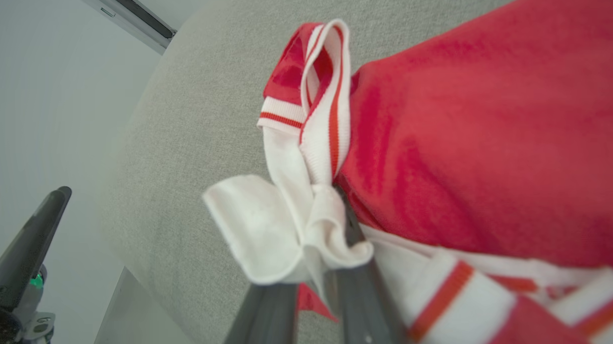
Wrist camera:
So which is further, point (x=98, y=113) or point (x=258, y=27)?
point (x=98, y=113)
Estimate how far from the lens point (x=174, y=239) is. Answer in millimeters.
244 mm
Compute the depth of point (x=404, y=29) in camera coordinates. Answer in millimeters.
167 mm
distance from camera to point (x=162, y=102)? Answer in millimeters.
375 mm
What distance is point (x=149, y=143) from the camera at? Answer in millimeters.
346 mm
